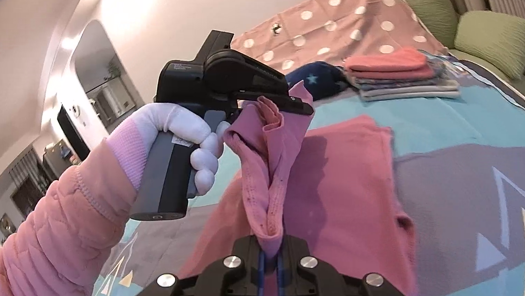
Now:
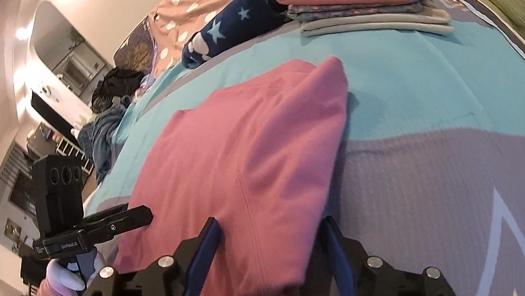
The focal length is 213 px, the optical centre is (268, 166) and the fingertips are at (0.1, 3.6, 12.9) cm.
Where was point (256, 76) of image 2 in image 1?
[333, 124]
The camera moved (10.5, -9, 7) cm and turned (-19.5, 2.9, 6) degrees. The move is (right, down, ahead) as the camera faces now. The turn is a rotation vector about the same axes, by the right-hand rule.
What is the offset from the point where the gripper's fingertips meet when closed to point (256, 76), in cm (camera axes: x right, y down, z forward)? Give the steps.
Match in image 1: (333, 124)
Lens distortion: too large to triangulate
Depth by eye: about 25.7 cm
Right of the camera: about -1.6 cm
Down from the camera: about -11.6 cm
From the fingertips = (right, down, depth) - fingertips = (-1.6, -11.6, 25.7) - (0.1, 3.6, 12.9) = (-1.7, -15.2, 12.8) cm
Would closing now pinch that exact spot? no
